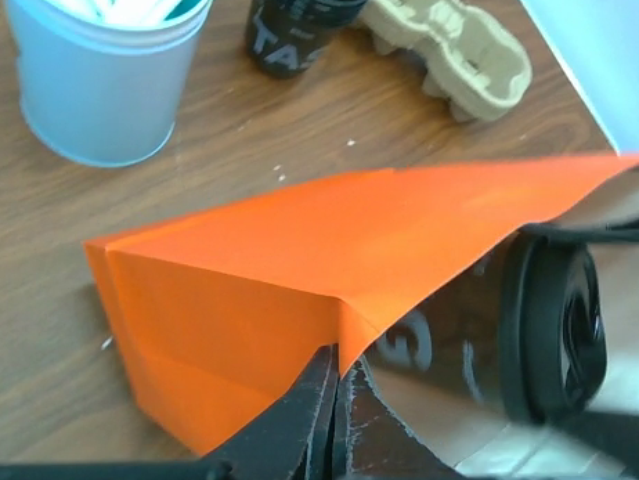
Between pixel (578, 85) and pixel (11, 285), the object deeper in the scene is pixel (578, 85).
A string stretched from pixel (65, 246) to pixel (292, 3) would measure 24 cm.
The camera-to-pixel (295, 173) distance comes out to 48 cm.
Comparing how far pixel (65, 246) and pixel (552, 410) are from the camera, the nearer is pixel (552, 410).
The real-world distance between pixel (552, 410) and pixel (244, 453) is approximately 17 cm.
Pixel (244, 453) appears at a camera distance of 8 cm.
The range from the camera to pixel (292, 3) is 41 cm.
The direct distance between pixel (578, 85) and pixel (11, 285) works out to 72 cm.
